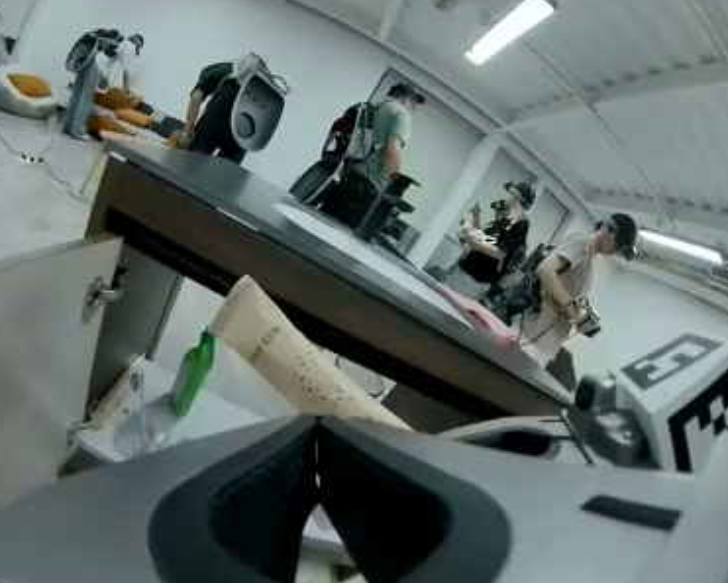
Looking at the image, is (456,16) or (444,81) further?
(444,81)

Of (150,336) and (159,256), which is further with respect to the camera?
(150,336)

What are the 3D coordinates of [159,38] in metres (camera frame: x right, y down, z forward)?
(-2.547, -3.370, 2.545)

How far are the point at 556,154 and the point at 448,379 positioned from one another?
4.607 meters

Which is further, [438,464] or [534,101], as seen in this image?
[534,101]

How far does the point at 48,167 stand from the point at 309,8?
3.546 meters

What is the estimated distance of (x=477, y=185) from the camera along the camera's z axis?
400.0cm

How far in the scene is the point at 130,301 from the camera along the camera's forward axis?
42.0 centimetres

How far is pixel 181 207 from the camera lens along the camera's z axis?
0.826 ft

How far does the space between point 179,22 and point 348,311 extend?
476.0cm

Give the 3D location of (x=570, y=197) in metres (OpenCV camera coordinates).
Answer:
(3.224, -1.391, 4.142)

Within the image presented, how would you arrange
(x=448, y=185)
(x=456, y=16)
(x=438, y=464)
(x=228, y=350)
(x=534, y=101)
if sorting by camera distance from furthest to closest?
1. (x=448, y=185)
2. (x=534, y=101)
3. (x=456, y=16)
4. (x=228, y=350)
5. (x=438, y=464)

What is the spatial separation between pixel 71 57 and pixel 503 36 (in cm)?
411.5

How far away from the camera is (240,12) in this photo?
2.680 metres

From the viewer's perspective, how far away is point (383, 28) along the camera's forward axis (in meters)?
2.712

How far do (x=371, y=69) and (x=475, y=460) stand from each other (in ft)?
14.253

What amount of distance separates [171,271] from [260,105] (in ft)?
4.574

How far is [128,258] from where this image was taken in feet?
1.117

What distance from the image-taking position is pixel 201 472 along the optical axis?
62mm

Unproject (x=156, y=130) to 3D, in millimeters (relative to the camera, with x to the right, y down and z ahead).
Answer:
(-2546, -2038, 2845)

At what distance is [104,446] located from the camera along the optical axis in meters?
0.397

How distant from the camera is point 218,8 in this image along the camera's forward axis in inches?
101.94

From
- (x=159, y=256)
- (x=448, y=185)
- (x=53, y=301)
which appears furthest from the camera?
(x=448, y=185)
